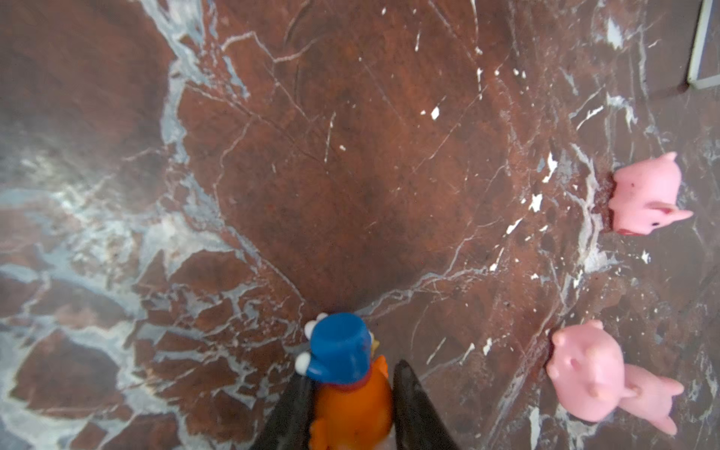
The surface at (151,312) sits 8.0 cm from the camera.
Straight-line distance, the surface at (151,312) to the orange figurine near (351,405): 6.8 cm.
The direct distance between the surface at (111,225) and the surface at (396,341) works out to 11.2 cm.
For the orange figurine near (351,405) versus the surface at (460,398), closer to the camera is the orange figurine near (351,405).
